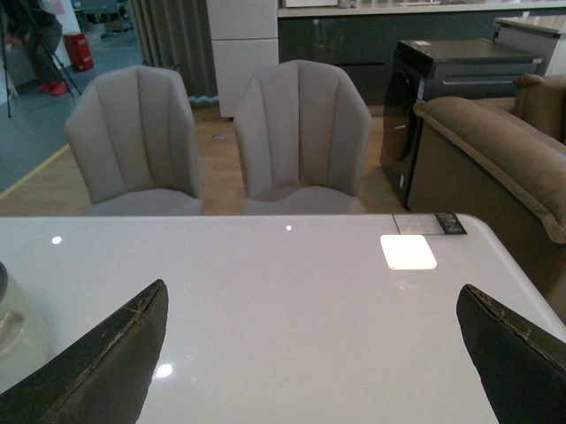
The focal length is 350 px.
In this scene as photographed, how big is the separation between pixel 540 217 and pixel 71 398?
3.913ft

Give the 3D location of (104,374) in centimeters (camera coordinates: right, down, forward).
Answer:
(-3.6, 3.2, 7.0)

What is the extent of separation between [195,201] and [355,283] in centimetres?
95.3

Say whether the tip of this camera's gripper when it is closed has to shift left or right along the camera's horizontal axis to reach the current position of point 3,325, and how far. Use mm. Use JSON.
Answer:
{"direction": "left", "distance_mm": 308}

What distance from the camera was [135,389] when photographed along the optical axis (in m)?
0.082

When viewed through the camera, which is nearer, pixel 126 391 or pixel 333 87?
pixel 126 391

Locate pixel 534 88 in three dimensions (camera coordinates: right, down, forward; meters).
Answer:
(1.023, -0.520, 1.419)

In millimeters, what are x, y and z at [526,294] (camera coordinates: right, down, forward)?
(400, 129, 573)

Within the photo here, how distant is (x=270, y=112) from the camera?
4.045 feet

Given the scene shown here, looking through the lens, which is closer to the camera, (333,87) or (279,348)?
(279,348)

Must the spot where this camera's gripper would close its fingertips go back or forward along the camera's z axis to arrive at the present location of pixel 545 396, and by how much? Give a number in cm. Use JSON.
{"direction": "back", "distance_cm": 2.9}

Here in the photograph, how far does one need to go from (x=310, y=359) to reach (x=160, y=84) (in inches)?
43.57

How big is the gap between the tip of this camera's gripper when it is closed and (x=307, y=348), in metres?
0.420

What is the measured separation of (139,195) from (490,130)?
1.376 meters

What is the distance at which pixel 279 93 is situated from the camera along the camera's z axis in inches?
47.22

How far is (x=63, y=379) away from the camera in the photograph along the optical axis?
6.4cm

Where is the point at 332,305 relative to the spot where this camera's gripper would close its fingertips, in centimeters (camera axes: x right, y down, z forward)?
(6.9, 11.8, 45.7)

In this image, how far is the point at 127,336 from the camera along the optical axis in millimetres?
77

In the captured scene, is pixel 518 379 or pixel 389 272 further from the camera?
pixel 389 272

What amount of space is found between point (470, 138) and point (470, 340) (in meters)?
1.446

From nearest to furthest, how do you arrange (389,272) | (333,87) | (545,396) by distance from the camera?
(545,396)
(389,272)
(333,87)

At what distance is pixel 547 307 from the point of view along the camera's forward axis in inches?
21.63

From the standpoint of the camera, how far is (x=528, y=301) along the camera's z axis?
560 mm

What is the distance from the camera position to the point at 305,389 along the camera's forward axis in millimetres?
437

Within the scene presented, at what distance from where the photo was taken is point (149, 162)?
141.5 centimetres

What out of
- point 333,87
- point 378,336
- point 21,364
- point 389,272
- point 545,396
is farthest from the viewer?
point 333,87

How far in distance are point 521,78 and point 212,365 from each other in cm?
167.8
